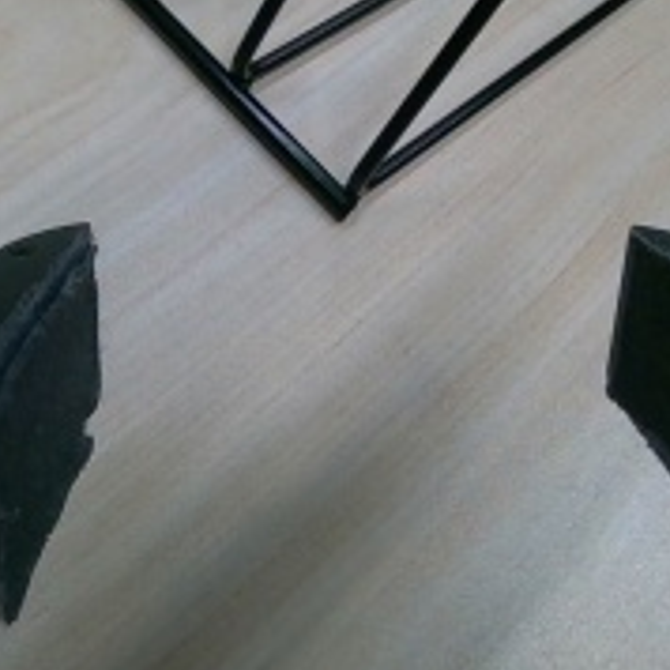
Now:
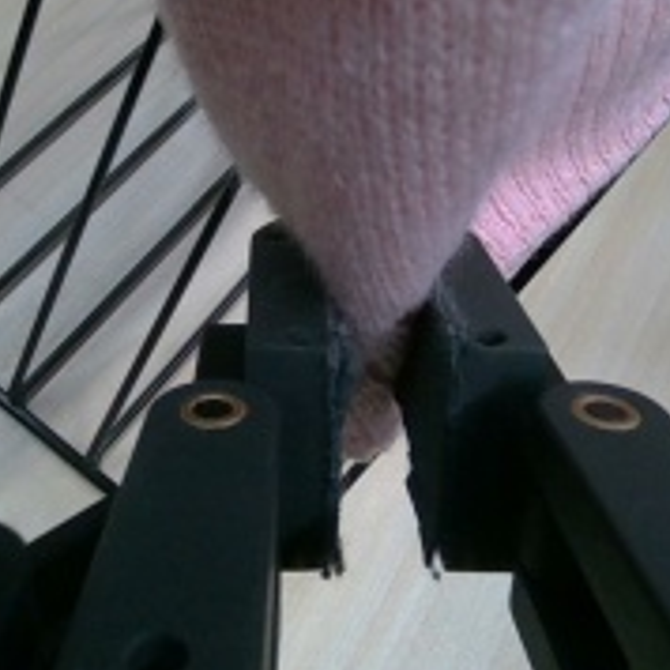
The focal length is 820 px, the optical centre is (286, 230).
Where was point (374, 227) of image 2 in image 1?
moved
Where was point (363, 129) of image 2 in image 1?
moved
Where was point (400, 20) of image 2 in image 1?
moved
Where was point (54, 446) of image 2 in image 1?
out of view
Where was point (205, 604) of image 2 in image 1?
on the gripper
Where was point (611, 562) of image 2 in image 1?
on the gripper
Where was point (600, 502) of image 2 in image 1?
on the gripper
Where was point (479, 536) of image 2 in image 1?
on the gripper
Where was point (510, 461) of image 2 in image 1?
on the gripper
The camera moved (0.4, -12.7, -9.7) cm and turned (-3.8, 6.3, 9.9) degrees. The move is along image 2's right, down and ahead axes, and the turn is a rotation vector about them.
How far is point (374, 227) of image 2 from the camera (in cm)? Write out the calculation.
Same point in image 1: it moved, so can't triangulate
Estimated depth ≈ 8.2 cm
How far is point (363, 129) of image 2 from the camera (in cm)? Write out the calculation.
Same point in image 1: it moved, so can't triangulate
Estimated depth ≈ 7.5 cm
